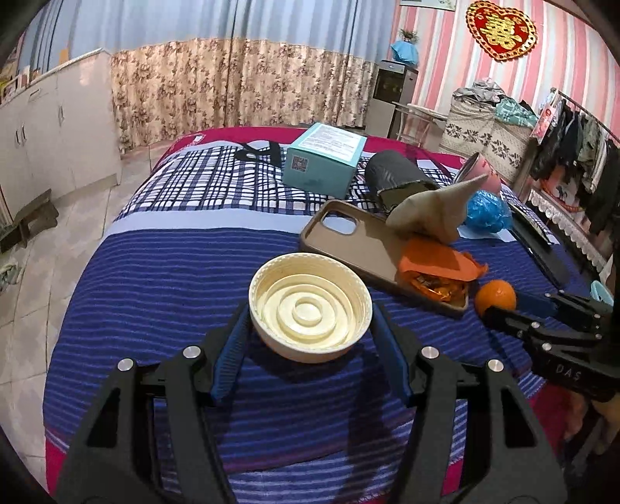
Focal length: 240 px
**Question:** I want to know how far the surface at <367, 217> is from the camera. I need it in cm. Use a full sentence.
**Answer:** Relative to the camera, the surface at <367, 217> sits at a depth of 22.4 cm.

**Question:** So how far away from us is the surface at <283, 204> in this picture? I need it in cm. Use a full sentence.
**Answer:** The depth of the surface at <283, 204> is 21.8 cm.

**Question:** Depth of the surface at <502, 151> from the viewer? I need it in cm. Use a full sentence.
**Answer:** The camera sees the surface at <502, 151> at a depth of 137.2 cm.

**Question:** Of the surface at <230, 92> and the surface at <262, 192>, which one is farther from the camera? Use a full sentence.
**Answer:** Between the surface at <262, 192> and the surface at <230, 92>, the one lying at greater depth is the surface at <230, 92>.

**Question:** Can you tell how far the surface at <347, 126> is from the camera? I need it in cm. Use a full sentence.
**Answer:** Along the camera's viewing axis, the surface at <347, 126> is 269.8 cm out.

